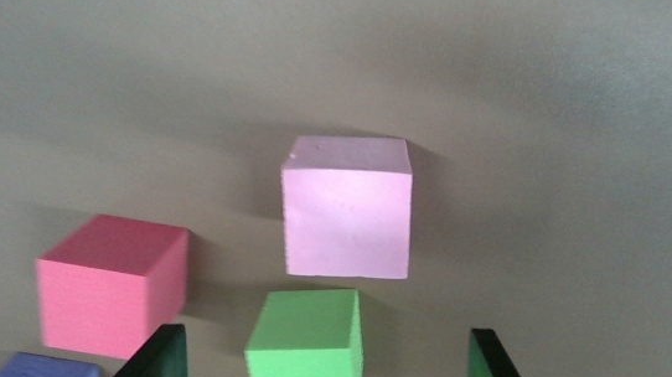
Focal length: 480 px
**Question:** If a person has spotted the pink block at x=113, y=282, is looking leftward in the picture the right advice for finding the green block at x=303, y=354?
[a] no
[b] yes
**Answer:** [a]

**Question:** If you spun the picture half a turn, which of the green block at x=303, y=354 or the pink block at x=113, y=282 would sit higher in the frame?
[a] the pink block
[b] the green block
**Answer:** [b]

**Question:** With image rows numbered from the top starting at zero, is the row number of the green block at x=303, y=354 smaller than that of the pink block at x=113, y=282?
[a] no
[b] yes
**Answer:** [a]

**Question:** If the pink block at x=113, y=282 is towed to the left on screen, is it being pulled toward the green block at x=303, y=354?
[a] no
[b] yes
**Answer:** [a]

